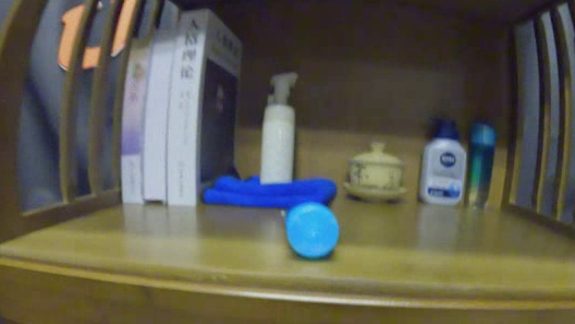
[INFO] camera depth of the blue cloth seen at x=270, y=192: 475 millimetres
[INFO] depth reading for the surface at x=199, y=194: 458 millimetres
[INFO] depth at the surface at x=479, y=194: 543 millimetres
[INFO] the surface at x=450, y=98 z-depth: 580 millimetres
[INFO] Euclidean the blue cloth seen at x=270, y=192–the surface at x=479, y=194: 359 millimetres
